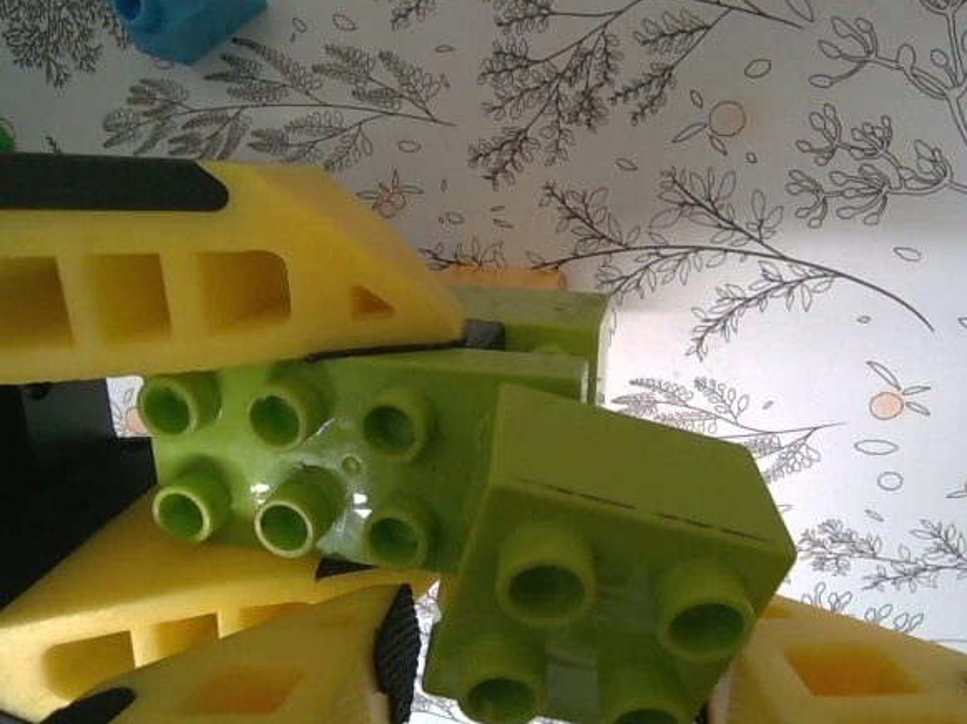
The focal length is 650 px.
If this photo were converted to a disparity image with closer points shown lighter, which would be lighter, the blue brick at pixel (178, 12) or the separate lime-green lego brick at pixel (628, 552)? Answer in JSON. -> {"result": "the separate lime-green lego brick"}
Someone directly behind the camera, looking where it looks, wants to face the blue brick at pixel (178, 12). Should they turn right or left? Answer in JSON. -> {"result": "left"}
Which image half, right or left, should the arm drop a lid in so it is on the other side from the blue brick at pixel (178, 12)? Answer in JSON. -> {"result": "right"}
